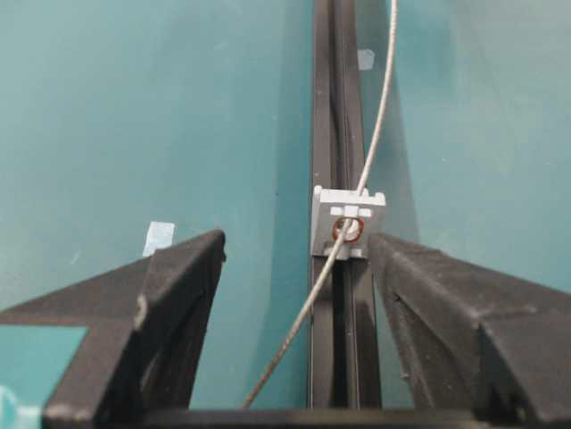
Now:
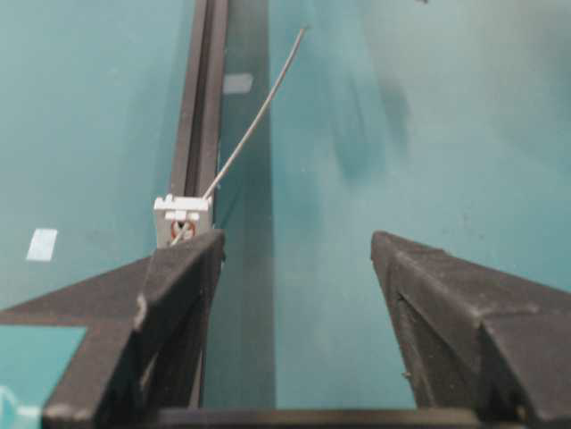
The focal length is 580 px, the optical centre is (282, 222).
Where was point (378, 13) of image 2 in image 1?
out of view
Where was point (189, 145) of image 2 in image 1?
[330, 126]
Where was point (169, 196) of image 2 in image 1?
[320, 187]
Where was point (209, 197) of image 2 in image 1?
[363, 189]
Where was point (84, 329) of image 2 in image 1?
on the gripper
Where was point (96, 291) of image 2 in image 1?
on the gripper
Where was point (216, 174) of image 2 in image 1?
[364, 163]
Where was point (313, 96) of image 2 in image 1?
[445, 73]
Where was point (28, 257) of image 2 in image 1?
[144, 253]
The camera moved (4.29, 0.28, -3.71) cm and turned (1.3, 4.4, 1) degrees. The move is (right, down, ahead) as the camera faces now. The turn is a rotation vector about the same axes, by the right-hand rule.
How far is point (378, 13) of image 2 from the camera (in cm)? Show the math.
Match in image 1: out of view, so can't triangulate
Estimated depth ≈ 43.3 cm
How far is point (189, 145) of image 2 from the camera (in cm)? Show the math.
Match in image 1: (330, 126)
Lens distortion: small
With the camera's turn undone = (330, 126) rotated by (-1.3, -4.4, -1) degrees = (284, 139)
Shift in x = 284 - 189 = 95 px
Pixels from centre = 284 - 282 = 2 px
Depth = (focal length * move right - pixels from centre * move ahead) / shift = (580 * 4.29 - 2 * (-3.71)) / 95 = (2488.2 - (-7.42)) / 95 = 2495.62 / 95 = 26.3 cm
